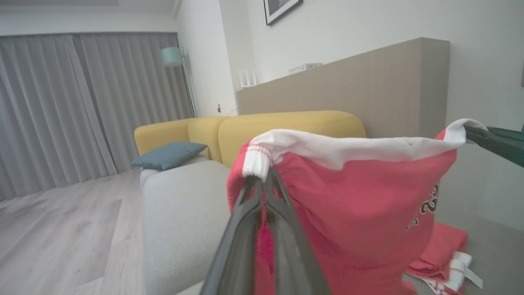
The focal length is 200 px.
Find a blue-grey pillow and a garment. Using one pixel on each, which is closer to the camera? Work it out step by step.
Blue-grey pillow: pixel (168, 157), depth ≈ 160.1 cm
Garment: pixel (361, 181), depth ≈ 13.2 cm
Comparison: 13.2 < 160.1
Closer to the camera: garment
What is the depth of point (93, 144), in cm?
295.4
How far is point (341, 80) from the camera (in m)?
0.91
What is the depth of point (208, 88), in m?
2.58
